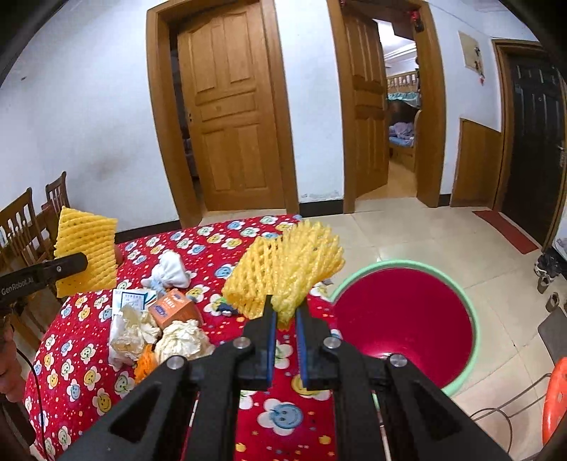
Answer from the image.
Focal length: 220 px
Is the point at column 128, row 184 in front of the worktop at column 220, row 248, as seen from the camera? no
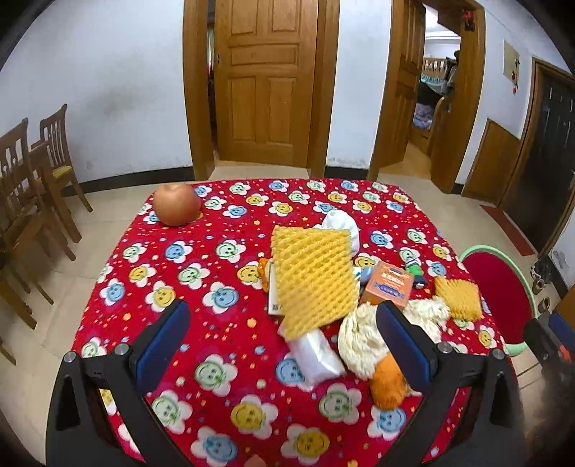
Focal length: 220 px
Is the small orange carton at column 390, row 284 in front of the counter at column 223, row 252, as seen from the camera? yes
